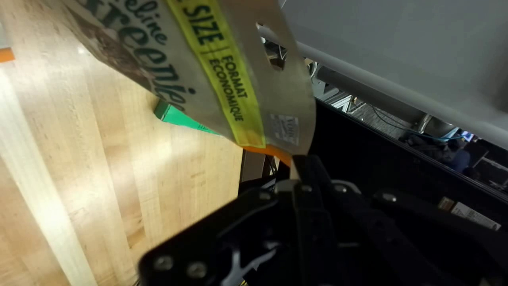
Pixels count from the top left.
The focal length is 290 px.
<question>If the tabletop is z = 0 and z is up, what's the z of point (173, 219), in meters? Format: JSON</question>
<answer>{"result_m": 0.000}</answer>
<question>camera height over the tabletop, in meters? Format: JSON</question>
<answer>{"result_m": 0.276}</answer>
